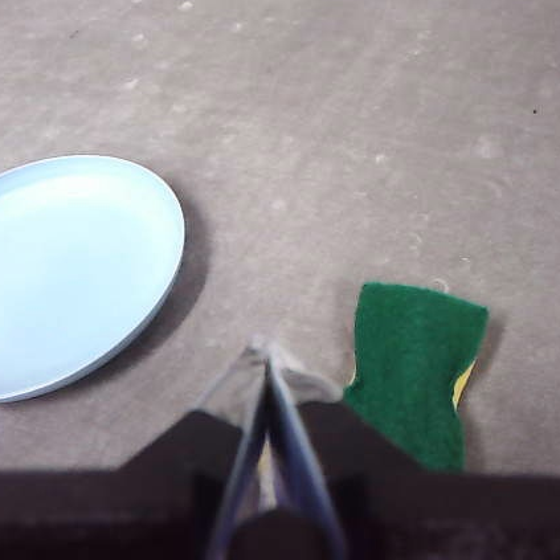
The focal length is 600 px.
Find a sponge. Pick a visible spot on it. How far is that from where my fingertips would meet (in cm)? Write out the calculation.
Where the fingertips would meet: pixel (268, 355), depth: about 13.4 cm
Sponge: pixel (419, 335), depth: about 30.0 cm
Ahead = object depth - fingertip depth = 30.0 - 13.4 = 16.6 cm
Right of the fingertips: about 7.5 cm
Down from the fingertips: about 2.2 cm
Total distance = sqrt(ahead^2 + right^2 + down^2) = sqrt(16.6^2 + 7.5^2 + 2.2^2) = 18.3 cm
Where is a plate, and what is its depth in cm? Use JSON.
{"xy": [29, 281], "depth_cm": 40.4}
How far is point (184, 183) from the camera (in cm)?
45.6
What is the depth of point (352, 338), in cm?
34.6
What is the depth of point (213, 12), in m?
0.63
